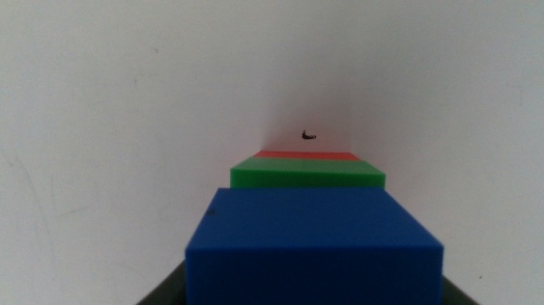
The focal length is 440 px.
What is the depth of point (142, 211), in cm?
24.2
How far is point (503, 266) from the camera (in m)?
0.234
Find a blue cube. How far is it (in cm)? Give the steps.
Location: (314, 260)
Edges: (186, 267), (442, 267)
Apparent span = 442 − 186 = 256 px
Actual span ≈ 5.0 cm
Distance = focal length × actual span / apparent span = 440 × 5.0 / 256 = 8.6 cm
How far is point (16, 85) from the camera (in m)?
0.242
